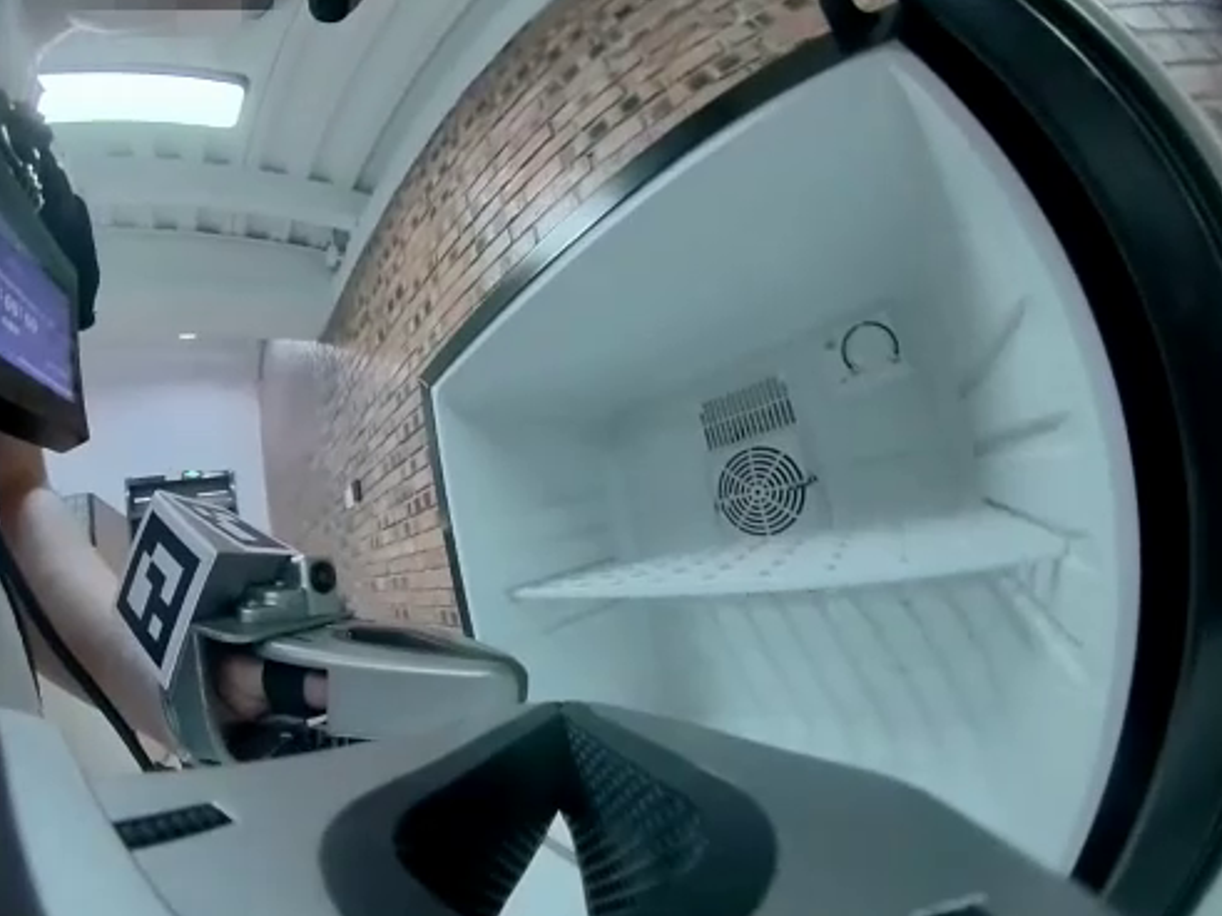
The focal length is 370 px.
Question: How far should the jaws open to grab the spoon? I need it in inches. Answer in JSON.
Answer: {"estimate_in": null}

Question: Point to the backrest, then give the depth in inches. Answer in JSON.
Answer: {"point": null, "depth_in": null}

